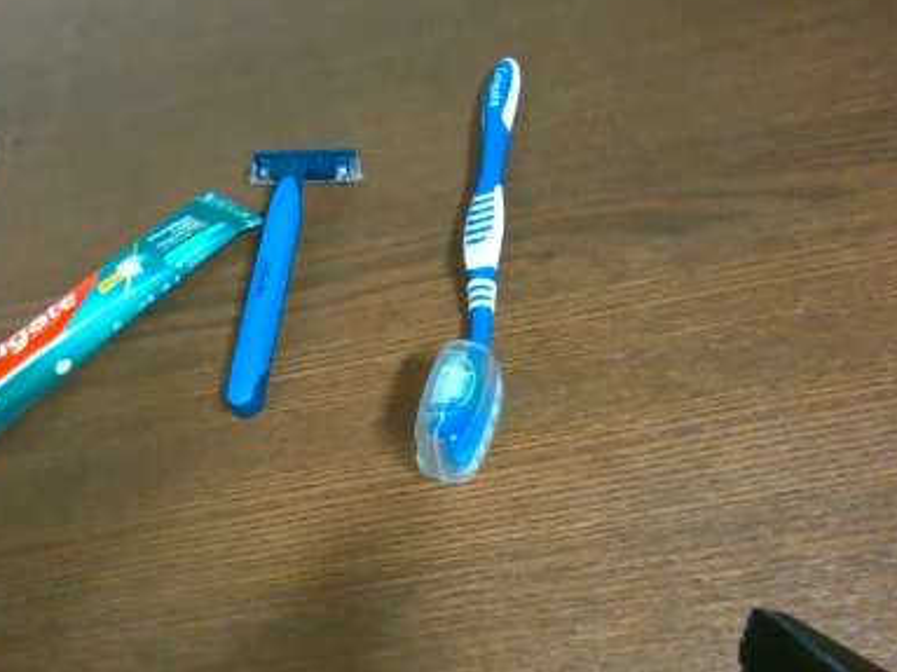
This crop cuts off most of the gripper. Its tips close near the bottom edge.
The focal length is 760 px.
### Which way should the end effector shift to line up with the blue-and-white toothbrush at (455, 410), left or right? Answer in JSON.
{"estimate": "right"}

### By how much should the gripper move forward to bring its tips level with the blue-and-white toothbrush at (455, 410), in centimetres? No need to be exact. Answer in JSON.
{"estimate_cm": 11}

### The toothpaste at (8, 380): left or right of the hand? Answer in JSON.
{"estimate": "left"}

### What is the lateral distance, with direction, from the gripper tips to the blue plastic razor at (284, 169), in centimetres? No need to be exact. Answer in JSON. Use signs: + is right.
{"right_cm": -2}

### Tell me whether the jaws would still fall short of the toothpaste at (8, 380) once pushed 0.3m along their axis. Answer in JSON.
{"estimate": false}

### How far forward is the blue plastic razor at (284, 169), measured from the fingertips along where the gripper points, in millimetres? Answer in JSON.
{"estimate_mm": 230}

